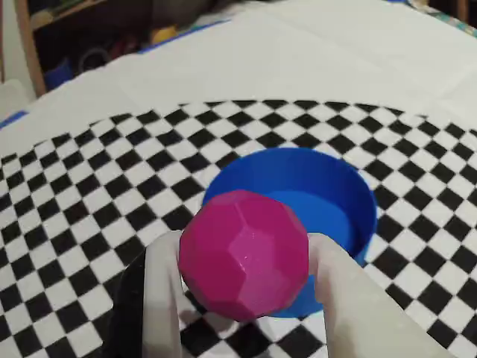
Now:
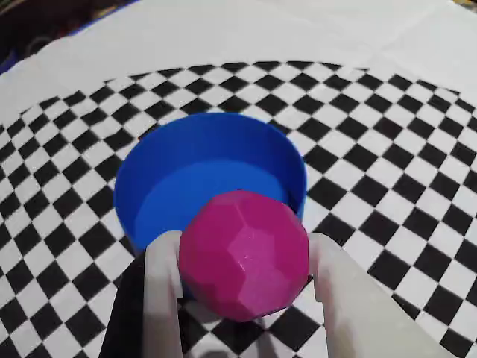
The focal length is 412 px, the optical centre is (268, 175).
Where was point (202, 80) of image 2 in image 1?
[276, 114]
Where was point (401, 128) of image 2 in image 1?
[454, 174]
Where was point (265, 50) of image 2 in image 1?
[334, 91]
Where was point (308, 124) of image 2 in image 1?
[374, 164]
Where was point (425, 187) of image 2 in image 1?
[471, 228]
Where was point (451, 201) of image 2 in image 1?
out of view
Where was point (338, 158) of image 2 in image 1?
[399, 197]
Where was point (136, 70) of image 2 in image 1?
[211, 97]
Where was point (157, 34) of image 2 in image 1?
[230, 64]
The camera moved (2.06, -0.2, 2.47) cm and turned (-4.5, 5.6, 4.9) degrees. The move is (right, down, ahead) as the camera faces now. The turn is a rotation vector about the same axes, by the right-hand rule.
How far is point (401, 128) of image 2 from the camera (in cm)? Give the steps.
Same point in image 1: (454, 174)
Lens distortion: too large to triangulate
Estimated depth ≈ 29.2 cm
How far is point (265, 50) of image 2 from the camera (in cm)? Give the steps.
Same point in image 1: (334, 91)
Lens distortion: too large to triangulate
Estimated depth ≈ 35.9 cm
